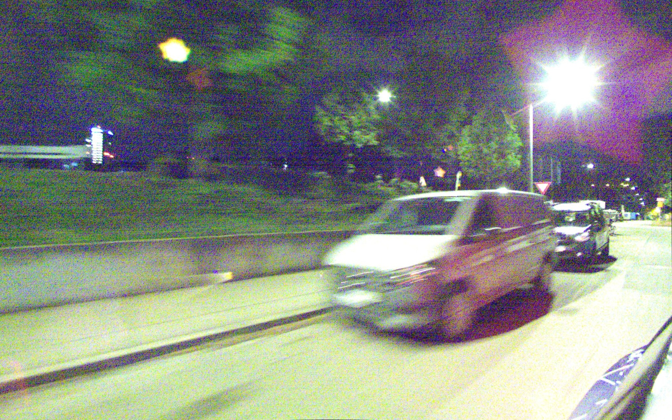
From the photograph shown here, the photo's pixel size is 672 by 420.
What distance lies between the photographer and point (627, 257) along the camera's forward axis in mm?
11104

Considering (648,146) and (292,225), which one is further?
(648,146)

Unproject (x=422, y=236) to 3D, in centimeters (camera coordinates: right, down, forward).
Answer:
(118, 38, 450)

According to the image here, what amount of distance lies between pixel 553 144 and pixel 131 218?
79380 millimetres

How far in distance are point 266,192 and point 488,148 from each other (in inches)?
741

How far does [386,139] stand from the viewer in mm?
16223

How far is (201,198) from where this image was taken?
804cm

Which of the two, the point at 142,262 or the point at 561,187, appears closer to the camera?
the point at 142,262

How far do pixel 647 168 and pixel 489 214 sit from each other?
163ft

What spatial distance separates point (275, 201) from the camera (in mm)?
9560

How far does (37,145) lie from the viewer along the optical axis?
8904 millimetres

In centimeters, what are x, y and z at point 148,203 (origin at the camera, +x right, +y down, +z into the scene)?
(-399, -5, 757)

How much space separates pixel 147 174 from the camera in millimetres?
9632

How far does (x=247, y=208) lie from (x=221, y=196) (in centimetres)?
68

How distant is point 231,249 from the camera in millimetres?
7091

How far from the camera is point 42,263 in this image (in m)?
5.23

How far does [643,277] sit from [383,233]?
270 inches

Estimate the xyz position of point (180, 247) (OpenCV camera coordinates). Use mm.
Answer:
(-2814, 750, 6472)

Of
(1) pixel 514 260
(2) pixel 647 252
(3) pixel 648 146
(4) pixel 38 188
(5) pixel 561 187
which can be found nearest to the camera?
(1) pixel 514 260

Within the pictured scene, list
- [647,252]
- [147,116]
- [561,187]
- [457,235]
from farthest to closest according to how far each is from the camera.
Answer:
[561,187] → [647,252] → [147,116] → [457,235]

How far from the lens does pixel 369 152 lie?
184 ft

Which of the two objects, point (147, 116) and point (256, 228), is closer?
point (256, 228)

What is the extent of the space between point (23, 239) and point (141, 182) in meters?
3.44
